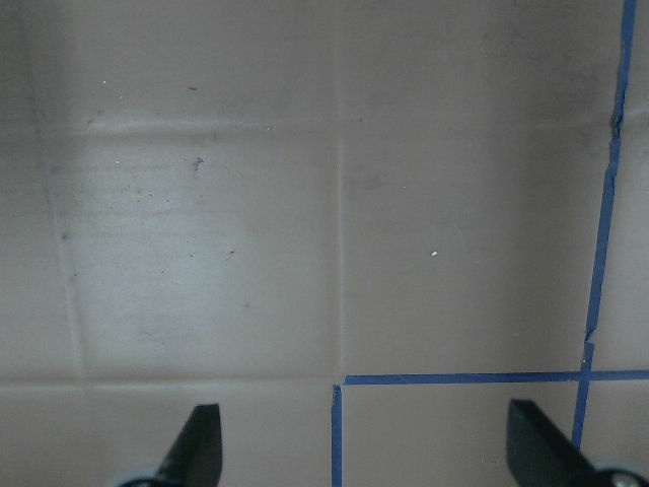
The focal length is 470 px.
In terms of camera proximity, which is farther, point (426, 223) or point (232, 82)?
point (426, 223)

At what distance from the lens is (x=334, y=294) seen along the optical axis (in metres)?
0.426

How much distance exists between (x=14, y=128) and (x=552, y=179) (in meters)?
0.456

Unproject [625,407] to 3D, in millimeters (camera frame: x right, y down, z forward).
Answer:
(287, 156, 449)

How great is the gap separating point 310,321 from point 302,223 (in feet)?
0.299

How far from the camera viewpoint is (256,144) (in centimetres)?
39.6

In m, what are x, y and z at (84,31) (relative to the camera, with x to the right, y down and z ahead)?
(-0.194, -0.171, 0.377)

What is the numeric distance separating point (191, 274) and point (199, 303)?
2.8 cm

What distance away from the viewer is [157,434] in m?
0.461

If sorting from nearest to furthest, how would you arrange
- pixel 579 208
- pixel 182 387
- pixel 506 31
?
pixel 506 31, pixel 579 208, pixel 182 387

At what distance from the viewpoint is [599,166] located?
39.8 cm

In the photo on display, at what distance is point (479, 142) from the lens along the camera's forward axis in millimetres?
394

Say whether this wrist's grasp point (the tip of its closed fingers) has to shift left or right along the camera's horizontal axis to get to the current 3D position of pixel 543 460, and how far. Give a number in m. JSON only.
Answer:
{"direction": "right", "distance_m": 0.044}

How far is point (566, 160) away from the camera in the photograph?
39.7cm

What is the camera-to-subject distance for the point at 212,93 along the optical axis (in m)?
0.387

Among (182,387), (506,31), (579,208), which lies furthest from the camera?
(182,387)

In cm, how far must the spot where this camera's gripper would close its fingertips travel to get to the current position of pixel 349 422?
31.7

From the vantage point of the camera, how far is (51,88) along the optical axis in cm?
38.7

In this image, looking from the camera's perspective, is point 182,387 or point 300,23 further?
point 182,387

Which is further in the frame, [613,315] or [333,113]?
[613,315]

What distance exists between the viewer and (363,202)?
0.406 m

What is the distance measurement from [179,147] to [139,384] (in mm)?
227

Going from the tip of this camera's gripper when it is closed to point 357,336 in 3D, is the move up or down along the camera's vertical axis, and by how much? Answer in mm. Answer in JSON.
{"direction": "down", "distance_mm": 26}

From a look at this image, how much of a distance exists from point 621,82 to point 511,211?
13.3 centimetres

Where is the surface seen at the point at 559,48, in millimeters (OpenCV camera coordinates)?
(187, -158, 376)

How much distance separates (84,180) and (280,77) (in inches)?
7.45

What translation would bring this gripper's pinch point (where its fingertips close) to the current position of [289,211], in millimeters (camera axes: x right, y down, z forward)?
(-44, -87, 248)
